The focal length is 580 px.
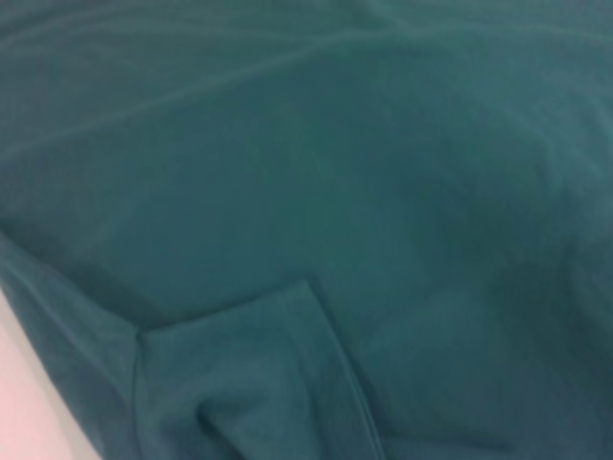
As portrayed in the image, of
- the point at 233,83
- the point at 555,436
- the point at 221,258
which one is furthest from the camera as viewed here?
the point at 233,83

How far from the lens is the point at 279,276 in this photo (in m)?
0.300

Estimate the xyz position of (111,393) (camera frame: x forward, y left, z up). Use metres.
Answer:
(0.264, 0.085, -0.072)

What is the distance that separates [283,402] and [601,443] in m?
0.136

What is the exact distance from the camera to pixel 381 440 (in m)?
0.250

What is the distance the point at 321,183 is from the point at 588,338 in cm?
15.7

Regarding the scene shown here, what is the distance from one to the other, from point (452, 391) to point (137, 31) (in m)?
0.323

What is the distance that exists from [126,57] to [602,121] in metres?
0.310

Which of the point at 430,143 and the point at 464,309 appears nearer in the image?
the point at 464,309

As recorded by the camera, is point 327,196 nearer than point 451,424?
No

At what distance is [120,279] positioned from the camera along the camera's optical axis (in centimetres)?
29.9

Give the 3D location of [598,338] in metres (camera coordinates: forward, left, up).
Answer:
(0.275, -0.139, -0.049)

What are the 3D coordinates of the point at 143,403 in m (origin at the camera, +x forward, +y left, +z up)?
(0.261, 0.070, -0.076)

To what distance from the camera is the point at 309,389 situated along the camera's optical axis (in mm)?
264

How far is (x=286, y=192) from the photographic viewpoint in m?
0.333

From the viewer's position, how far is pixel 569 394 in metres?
0.260

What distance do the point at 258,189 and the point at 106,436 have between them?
151 millimetres

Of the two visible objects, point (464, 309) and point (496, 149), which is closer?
point (464, 309)

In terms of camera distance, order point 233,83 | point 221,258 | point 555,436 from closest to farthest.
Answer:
1. point 555,436
2. point 221,258
3. point 233,83

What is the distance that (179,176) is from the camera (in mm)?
340

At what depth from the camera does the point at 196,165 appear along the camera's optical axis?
0.345 meters

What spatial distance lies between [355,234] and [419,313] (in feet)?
0.184

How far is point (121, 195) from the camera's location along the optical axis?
33.1 cm
